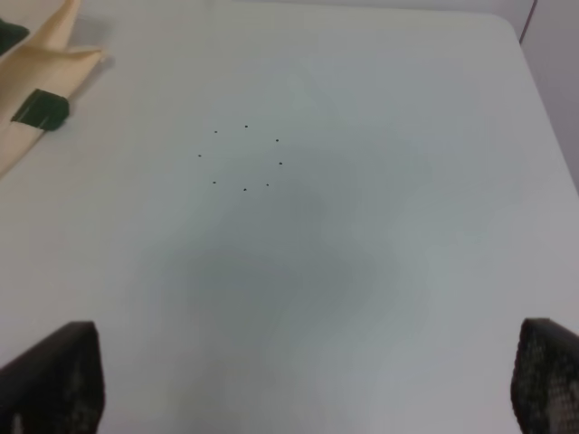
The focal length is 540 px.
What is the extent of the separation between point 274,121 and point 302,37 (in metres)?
0.156

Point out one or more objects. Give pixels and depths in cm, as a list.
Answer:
- bag (37,62): 58.6 cm

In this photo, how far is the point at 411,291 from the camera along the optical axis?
42.5cm

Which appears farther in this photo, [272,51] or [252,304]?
[272,51]

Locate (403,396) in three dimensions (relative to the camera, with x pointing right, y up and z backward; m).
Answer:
(0.079, -0.119, -0.372)

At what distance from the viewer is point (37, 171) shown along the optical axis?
51.4 centimetres

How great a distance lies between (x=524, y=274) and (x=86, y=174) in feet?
1.283

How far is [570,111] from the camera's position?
680mm

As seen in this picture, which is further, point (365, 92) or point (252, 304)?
point (365, 92)

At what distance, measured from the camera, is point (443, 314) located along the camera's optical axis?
41.2 centimetres

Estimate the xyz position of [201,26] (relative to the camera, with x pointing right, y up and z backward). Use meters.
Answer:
(-0.106, 0.238, -0.672)

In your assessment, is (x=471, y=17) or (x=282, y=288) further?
(x=471, y=17)

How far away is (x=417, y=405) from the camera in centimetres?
36.8

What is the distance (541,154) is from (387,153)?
0.144 meters

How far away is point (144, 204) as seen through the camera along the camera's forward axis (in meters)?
0.486

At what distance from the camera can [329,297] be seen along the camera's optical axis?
1.384 feet

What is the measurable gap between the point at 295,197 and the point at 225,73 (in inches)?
7.95

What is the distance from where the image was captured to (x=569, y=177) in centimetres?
50.3
